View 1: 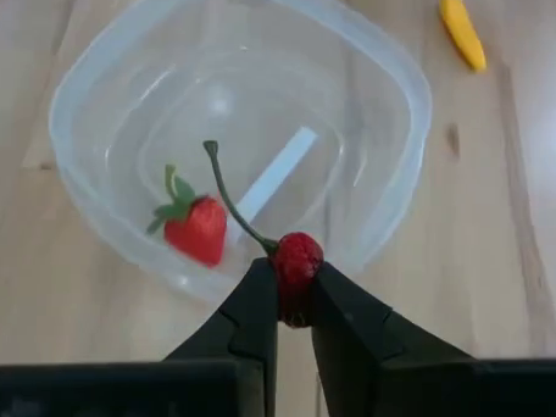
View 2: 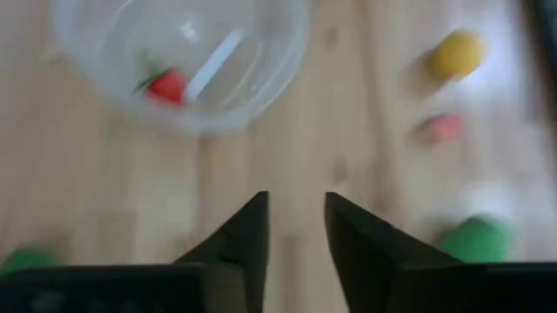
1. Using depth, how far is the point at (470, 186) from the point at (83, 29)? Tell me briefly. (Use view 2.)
roughly 15.1 in
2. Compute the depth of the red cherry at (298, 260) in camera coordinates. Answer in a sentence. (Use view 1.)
The red cherry at (298, 260) sits about 3.9 in away.
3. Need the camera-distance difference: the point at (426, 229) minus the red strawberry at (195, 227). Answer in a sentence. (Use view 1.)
It's 2.1 in deeper.
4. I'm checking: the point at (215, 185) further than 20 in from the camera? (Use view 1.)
nope
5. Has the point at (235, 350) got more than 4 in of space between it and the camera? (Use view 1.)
nope
